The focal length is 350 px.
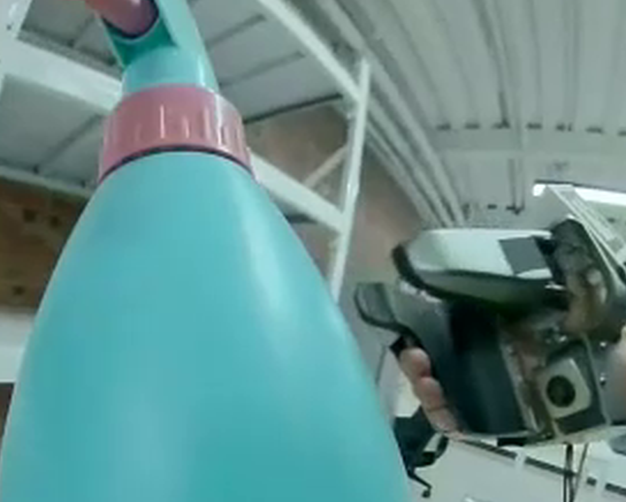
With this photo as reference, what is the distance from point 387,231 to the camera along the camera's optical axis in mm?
3316

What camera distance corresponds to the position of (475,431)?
0.197 metres

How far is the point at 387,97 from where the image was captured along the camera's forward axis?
87.94 inches

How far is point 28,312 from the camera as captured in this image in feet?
2.456

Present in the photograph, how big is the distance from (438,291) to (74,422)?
0.153 metres

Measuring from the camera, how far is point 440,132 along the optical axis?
311.4 centimetres

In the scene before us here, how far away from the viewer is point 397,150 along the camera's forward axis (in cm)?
284.9

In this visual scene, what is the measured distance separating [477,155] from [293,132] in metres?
1.732

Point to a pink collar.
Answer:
[176,132]

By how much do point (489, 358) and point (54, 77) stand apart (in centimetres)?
59.7

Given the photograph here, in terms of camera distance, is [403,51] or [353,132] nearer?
[353,132]

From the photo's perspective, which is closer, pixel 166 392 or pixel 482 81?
pixel 166 392

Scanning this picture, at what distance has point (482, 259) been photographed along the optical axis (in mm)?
167

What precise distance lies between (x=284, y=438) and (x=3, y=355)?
0.504 metres

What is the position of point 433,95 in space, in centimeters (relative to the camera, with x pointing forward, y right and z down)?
(271.3, 92.1, -116.9)

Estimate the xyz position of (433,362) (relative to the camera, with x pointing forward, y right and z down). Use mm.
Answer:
(213, 77, 65)

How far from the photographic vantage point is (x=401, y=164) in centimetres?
307.2

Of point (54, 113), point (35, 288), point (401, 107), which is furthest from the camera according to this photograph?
point (401, 107)
